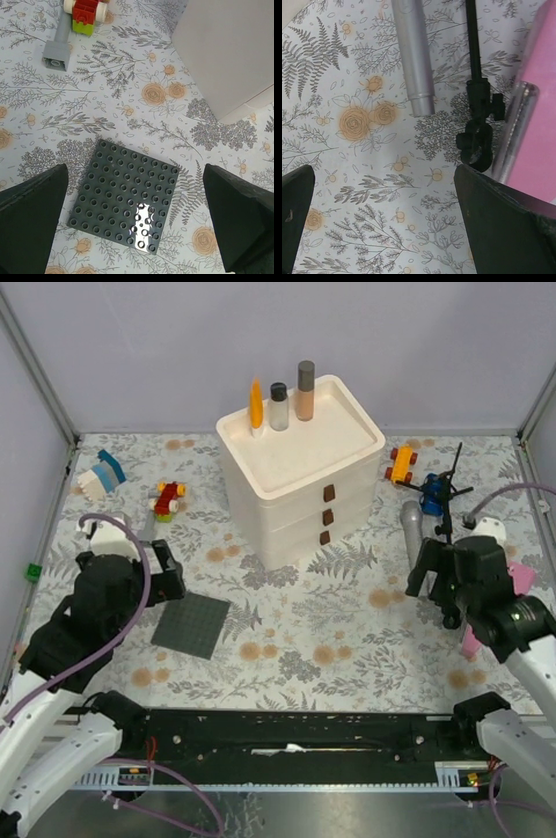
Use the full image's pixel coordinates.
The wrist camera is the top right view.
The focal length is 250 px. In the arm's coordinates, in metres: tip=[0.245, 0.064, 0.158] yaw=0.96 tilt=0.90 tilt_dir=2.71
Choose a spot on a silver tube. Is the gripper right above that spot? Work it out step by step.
Silver tube: at (413, 57)
Where the gripper would land: (414, 155)
Error right in the image ≈ 0.004 m
Error up in the image ≈ 0.108 m
Image right, in the arm's axes = (cos(yaw), sin(yaw)) = (cos(0.96), sin(0.96)) = (0.574, 0.819)
Image up, in the arm's axes = (-sin(yaw), cos(yaw)) = (-0.819, 0.574)
Move = error right × image right + error up × image up = 0.004 × (0.574, 0.819) + 0.108 × (-0.819, 0.574) = (-0.086, 0.065) m
Goal = tip + move = (0.245, 0.064) + (-0.086, 0.065) = (0.159, 0.129) m
Length of the move = √((-0.086)² + 0.065²) = 0.108 m
Lined up (within 0.02 m)? 0.108 ≥ 0.02, so no
